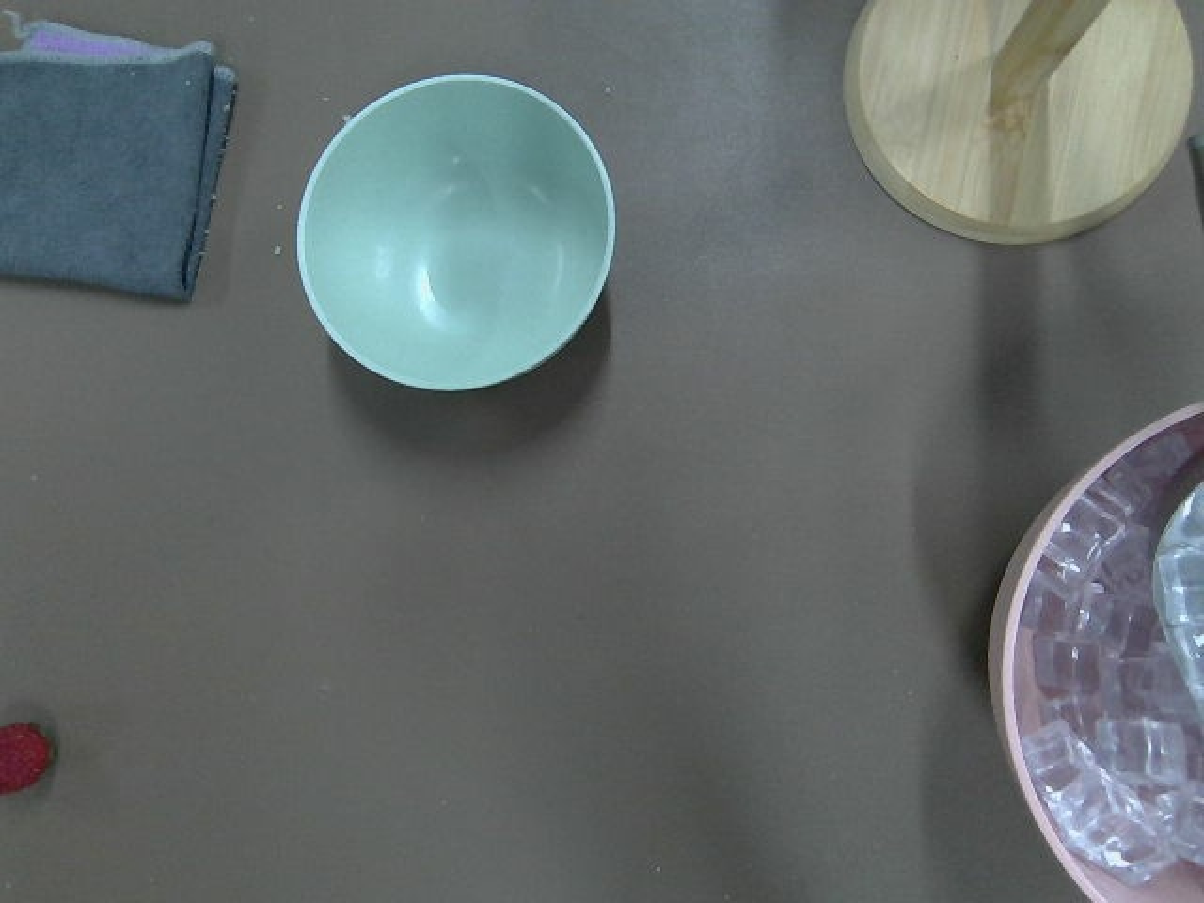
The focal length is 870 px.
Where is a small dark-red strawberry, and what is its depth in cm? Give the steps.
Location: (27, 753)
Edges: (27, 725), (27, 785)
Span in the image = 785 - 725 = 60 px
Real span ≈ 2.7 cm
Distance = focal length × real span / span in the image = 870 × 2.7 / 60 = 39.1 cm
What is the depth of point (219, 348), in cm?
42.5
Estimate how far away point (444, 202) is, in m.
0.406
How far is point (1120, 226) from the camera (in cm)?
38.7
